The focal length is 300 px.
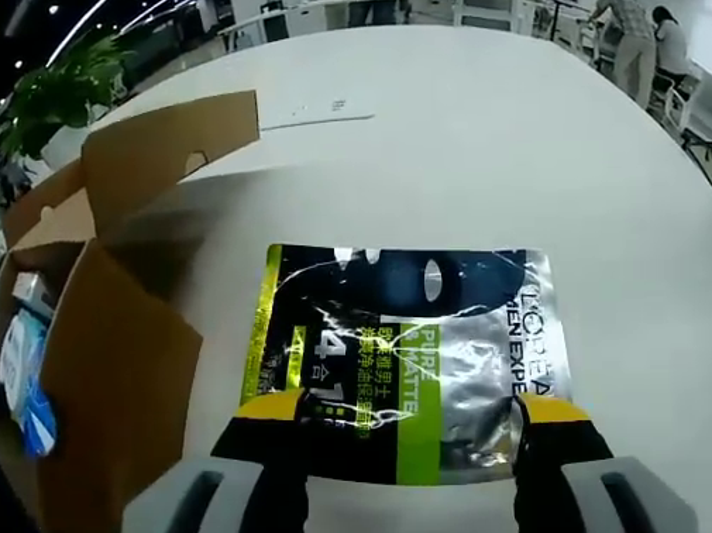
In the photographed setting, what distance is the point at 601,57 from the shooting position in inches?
67.56

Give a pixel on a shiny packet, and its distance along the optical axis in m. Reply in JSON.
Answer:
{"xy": [408, 357], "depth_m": 0.130}

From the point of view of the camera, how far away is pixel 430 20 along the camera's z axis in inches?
76.25

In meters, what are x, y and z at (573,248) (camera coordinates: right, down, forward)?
(0.134, -0.011, 0.149)

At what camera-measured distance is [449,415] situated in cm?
11.1

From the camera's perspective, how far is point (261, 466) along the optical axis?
0.067m

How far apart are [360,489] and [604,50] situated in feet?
12.298

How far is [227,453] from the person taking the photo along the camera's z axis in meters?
0.070

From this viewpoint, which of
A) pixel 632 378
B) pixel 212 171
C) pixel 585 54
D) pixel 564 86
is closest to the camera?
pixel 632 378

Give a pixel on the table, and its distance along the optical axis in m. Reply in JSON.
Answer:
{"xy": [522, 158], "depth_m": 0.203}

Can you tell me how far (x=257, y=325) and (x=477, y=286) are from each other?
0.118 m

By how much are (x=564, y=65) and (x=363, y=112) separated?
0.470 metres

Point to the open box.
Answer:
(99, 343)

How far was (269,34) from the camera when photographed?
3.220 metres

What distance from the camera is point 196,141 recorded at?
135mm

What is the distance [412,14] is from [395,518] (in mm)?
3046

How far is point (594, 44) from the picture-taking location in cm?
169.9

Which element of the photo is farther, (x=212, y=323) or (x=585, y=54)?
(x=585, y=54)

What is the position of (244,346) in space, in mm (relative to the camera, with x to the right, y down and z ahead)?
(-61, 42, 148)

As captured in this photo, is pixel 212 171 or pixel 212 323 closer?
pixel 212 323
